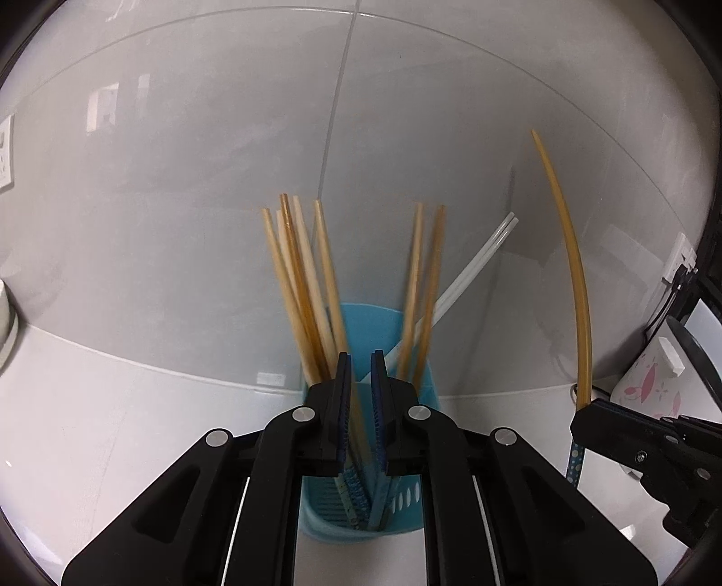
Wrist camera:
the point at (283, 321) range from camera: 21.6 cm.
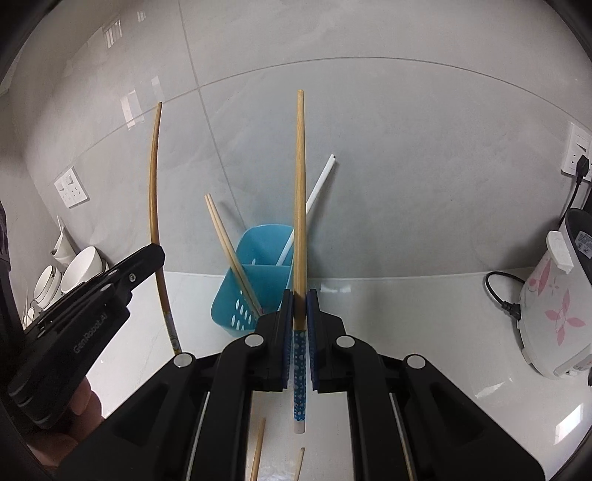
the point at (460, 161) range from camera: 20.4 cm.
